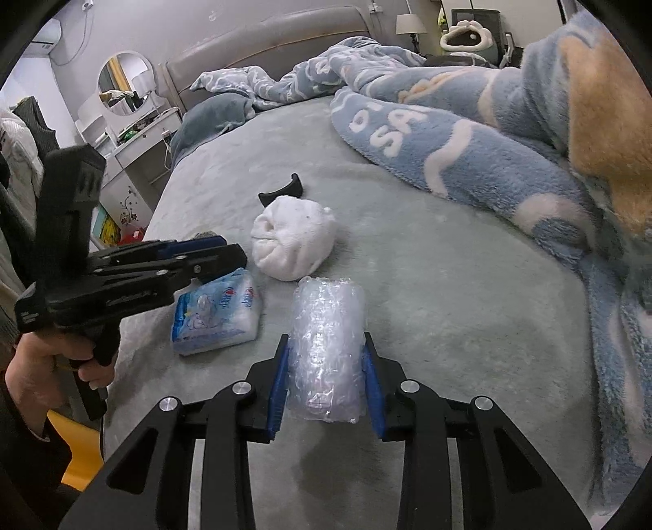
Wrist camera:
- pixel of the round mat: No round mat in view
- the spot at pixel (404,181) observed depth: 23.2 cm
